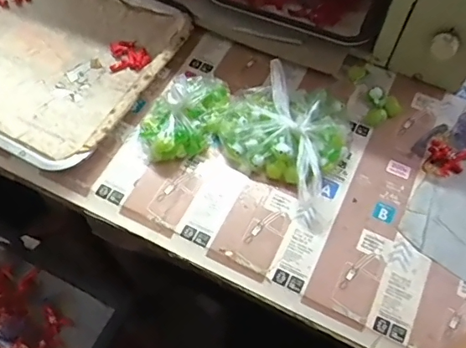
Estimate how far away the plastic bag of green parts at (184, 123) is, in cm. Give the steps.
Opposite edges: (216, 77), (154, 162)
Physical span ≈ 10.9 cm
Apparent span = √((216 - 154)² + (162 - 77)²) = 105 px
Focal length ≈ 470 px
Distance from the camera = focal length × physical span / apparent span = 470 × 10.9 / 105 = 48.8 cm
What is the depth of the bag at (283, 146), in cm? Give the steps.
Opposite edges: (217, 129), (325, 222)
Physical span ≈ 14.7 cm
Apparent span = √((325 - 217)² + (222 - 129)²) = 143 px
Distance from the camera = focal length × physical span / apparent span = 470 × 14.7 / 143 = 48.3 cm
